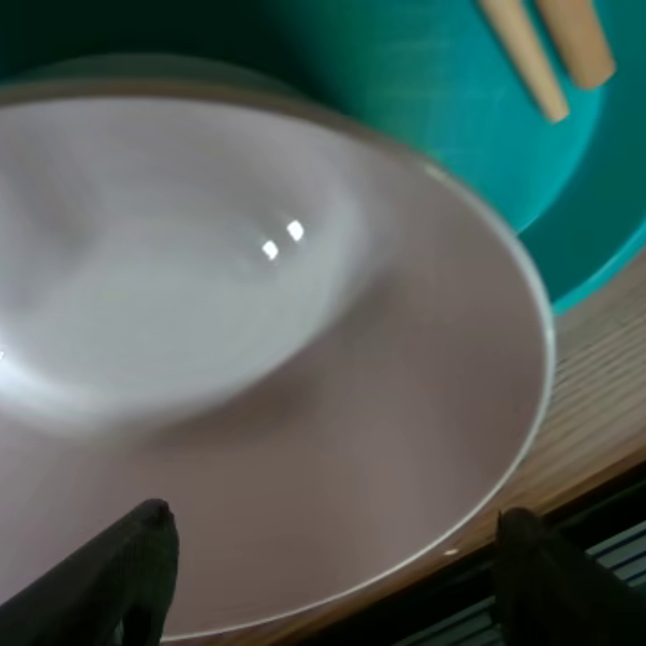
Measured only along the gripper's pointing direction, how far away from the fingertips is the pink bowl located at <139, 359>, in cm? Roughly 3.8 cm
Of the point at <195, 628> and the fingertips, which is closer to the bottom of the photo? The point at <195, 628>
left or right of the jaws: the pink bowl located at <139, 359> Left
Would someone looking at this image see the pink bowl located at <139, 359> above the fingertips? Yes
